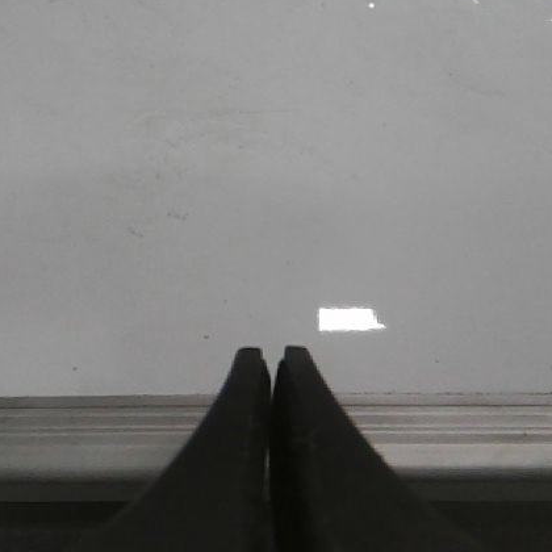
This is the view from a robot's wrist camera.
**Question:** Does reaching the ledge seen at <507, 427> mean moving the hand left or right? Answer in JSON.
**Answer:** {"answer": "right"}

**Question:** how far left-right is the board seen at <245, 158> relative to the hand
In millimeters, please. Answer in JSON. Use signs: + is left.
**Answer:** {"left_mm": 6}

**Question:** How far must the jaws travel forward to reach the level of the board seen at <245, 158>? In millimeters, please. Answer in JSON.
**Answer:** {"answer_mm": 78}

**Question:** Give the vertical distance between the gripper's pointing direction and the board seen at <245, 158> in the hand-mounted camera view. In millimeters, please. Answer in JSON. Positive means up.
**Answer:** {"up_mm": 22}

